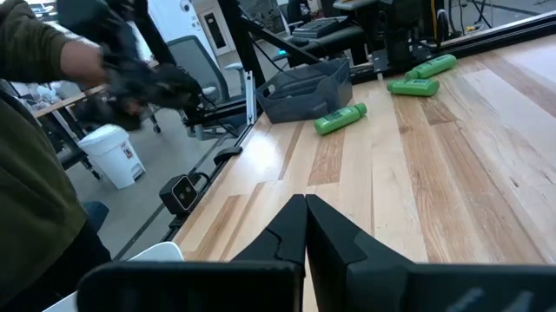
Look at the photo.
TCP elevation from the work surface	16.2 cm
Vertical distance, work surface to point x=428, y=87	1.7 cm
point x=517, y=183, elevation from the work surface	0.0 cm
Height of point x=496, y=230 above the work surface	0.0 cm
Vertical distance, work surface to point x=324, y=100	3.3 cm
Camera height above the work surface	23.1 cm
